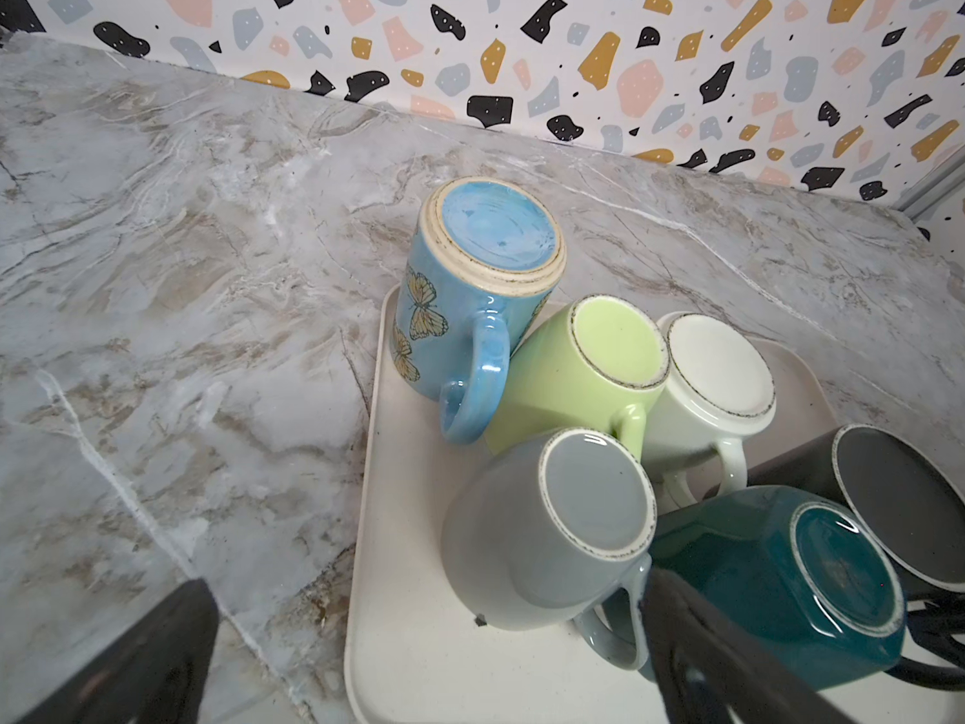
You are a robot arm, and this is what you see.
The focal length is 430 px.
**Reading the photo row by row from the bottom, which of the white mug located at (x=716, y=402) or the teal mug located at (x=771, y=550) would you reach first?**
the teal mug

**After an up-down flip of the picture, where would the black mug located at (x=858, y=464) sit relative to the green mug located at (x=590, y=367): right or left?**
right

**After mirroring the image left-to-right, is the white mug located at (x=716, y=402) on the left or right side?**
left

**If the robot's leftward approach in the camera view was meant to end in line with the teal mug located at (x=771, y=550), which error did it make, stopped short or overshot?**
overshot

